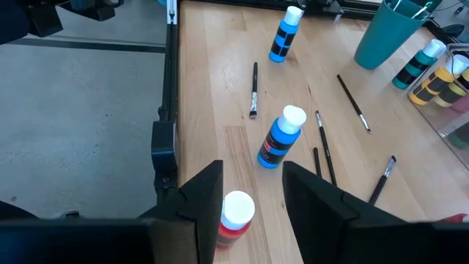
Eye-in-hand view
<question>Measured from the camera, is the small red white-capped bottle at <238, 209> closer or farther than the blue bottle at <282, 136>?</question>
<answer>Closer</answer>
<question>which way should the gripper go, right or left, to line up with the blue bottle at <282, 136>?</question>
<answer>Right</answer>
<question>Quick question: up or down in the image to get the gripper away from the small red white-capped bottle at <238, 209>?</question>
<answer>Up</answer>
